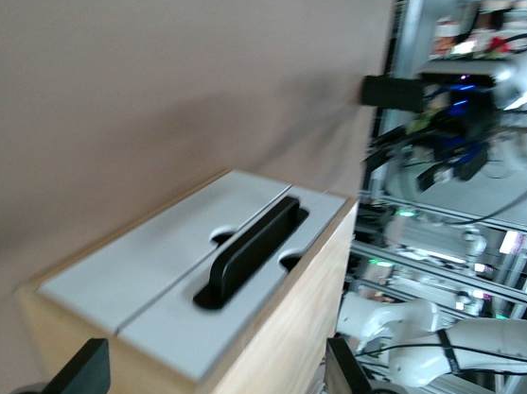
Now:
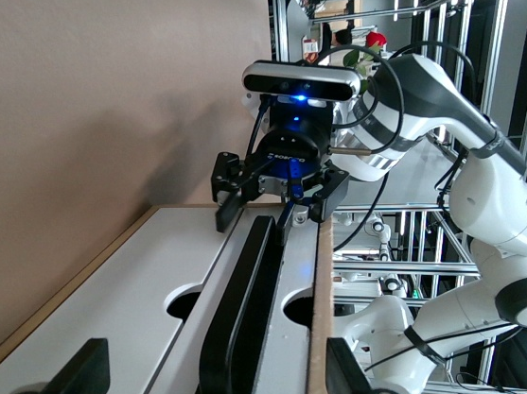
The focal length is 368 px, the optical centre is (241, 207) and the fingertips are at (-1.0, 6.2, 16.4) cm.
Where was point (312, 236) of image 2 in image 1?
[326, 219]
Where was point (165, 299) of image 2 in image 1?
[212, 231]
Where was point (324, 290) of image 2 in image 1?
[310, 254]
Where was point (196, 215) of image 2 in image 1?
[255, 181]
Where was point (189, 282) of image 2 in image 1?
[230, 225]
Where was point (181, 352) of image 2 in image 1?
[208, 262]
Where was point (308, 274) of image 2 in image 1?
[308, 242]
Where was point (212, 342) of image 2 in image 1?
[221, 257]
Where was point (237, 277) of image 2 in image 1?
[253, 228]
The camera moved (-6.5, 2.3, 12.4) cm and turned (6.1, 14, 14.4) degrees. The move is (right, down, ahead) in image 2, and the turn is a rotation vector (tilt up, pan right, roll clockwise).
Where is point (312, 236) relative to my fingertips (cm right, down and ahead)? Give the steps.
Same point in image 1: (326, 219)
Lens distortion: small
Without the rotation = (326, 219) rotated by (-6.1, -14, -14.4) degrees = (241, 247)
Parallax in x = 241 - 312 = -71 px
Pixels from centre = 241 - 241 = 0 px
Depth = (focal length * move right - pixels from centre * move ahead) / parallax = (368 * (-6.5) - 0 * 12.4) / (-71) = (-2392 - 0) / (-71) = -2392 / (-71) = 33.7 cm
Right of the camera = (x - centre x) * depth / focal length = (312 - 241) * 33.7 / 368 = 6.5 cm
Down from the camera = (y - centre y) * depth / focal length = (236 - 207) * 33.7 / 368 = 2.7 cm
From the fingertips = (right, down, depth) - fingertips = (6.5, 2.7, 33.7) - (-1.0, 6.2, 16.4) = (7.5, -3.5, 17.3) cm
Between the fingers? no
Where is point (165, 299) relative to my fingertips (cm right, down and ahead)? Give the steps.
Same point in image 1: (212, 231)
Lens distortion: small
Without the rotation = (212, 231) rotated by (-6.1, -14, -14.4) degrees = (130, 291)
Parallax in x = 130 - 165 = -35 px
Pixels from centre = 130 - 241 = -111 px
Depth = (focal length * move right - pixels from centre * move ahead) / parallax = (368 * (-6.5) - (-111) * 12.4) / (-35) = (-2392 - (-1376.4)) / (-35) = -1015.6 / (-35) = 29.0 cm
Right of the camera = (x - centre x) * depth / focal length = (165 - 241) * 29.0 / 368 = -6.0 cm
Down from the camera = (y - centre y) * depth / focal length = (299 - 207) * 29.0 / 368 = 7.2 cm
From the fingertips = (right, down, depth) - fingertips = (-6.0, 7.2, 29.0) - (-1.0, 6.2, 16.4) = (-5.0, 1.0, 12.6) cm
Between the fingers? no
